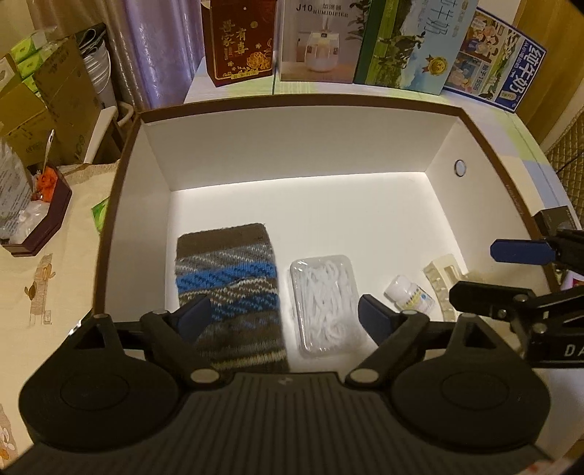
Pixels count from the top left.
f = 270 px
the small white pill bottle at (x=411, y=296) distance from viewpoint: 0.227 m
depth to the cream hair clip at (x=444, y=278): 0.237 m
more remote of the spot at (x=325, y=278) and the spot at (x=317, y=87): The spot at (x=317, y=87)
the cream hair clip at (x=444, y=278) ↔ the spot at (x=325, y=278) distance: 0.125 m
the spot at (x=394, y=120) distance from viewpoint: 0.248 m
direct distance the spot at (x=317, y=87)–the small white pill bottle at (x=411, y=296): 0.369 m
